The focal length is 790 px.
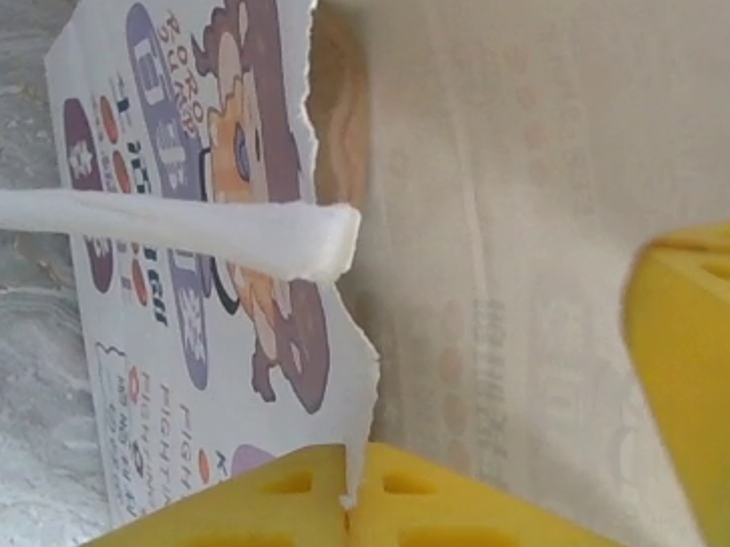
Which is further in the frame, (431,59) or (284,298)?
(431,59)

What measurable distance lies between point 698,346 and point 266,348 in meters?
0.058

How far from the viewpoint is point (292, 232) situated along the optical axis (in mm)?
82

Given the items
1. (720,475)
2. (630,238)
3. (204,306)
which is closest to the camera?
(720,475)

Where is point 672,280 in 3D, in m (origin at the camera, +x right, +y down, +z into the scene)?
(0.042, 0.001, 0.110)

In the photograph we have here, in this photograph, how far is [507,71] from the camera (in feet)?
0.801

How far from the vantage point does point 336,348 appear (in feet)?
0.292

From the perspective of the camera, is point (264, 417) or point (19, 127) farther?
point (19, 127)

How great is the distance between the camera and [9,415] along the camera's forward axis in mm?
320

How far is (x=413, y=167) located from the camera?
29.4 cm

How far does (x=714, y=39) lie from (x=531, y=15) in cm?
5.5

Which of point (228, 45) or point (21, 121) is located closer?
point (228, 45)

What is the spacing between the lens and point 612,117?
21.8 centimetres

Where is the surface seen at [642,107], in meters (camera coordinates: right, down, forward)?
(0.074, -0.044, 0.210)

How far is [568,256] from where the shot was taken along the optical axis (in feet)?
0.795

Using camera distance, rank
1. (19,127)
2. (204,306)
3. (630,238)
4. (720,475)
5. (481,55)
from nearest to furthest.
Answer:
1. (720,475)
2. (204,306)
3. (630,238)
4. (481,55)
5. (19,127)

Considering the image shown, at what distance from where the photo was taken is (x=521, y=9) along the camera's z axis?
229 millimetres

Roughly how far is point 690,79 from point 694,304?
0.112 m

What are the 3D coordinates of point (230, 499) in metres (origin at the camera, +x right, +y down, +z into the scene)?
(-0.013, 0.022, 0.078)

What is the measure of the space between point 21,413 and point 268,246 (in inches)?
10.88

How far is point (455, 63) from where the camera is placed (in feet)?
0.860

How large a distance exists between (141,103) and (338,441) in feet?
0.307

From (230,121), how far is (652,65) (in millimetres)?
136
